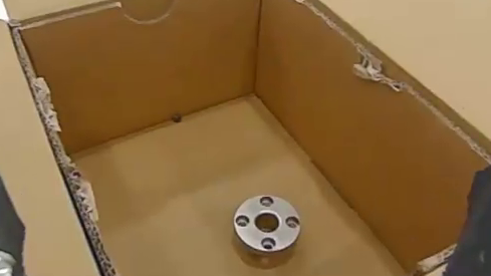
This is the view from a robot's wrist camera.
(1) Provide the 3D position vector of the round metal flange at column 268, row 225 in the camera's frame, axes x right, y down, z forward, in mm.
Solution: (20, 80, 411)
